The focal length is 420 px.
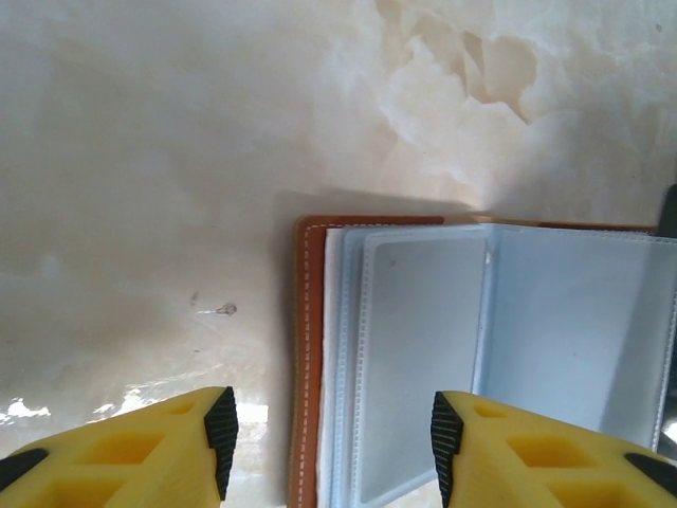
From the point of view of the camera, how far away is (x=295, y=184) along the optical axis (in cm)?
12.2

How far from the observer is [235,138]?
11.2cm

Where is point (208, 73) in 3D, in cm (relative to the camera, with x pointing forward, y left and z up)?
(10.6, 3.1, 4.7)

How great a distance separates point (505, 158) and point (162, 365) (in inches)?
5.52

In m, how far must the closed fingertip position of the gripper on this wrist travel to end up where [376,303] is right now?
0.04

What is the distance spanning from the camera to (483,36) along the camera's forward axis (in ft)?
0.48

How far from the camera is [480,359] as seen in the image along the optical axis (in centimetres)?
15.6

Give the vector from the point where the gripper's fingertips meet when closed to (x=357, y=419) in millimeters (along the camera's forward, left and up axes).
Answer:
(38, -7, -17)

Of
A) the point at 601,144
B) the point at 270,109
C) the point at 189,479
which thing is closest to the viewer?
the point at 189,479

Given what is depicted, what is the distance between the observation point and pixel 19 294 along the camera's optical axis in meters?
0.10

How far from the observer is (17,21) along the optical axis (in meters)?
0.09

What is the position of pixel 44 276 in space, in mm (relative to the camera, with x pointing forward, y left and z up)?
(96, 67, -4)

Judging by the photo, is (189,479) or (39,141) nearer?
(189,479)

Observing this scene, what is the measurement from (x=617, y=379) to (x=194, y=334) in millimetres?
132

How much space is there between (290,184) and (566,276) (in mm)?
97

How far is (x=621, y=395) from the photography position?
131mm

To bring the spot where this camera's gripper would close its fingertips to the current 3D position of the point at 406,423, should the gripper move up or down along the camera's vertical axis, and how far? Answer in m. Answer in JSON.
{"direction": "down", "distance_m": 0.023}

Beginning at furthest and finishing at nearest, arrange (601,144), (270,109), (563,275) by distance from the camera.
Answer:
(601,144) → (563,275) → (270,109)

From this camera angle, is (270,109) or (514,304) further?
(514,304)

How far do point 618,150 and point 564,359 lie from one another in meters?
0.12

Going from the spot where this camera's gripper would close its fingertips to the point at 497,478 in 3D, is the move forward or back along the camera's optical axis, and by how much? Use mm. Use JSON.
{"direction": "back", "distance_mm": 34}

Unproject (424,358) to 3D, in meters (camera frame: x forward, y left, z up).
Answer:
(0.141, -0.032, -0.034)

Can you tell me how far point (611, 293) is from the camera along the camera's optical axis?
0.13m

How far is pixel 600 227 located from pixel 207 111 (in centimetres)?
18.7

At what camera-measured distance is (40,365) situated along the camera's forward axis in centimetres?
9.9

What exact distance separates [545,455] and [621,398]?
0.273 feet

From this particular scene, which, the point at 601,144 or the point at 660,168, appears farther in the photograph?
the point at 660,168
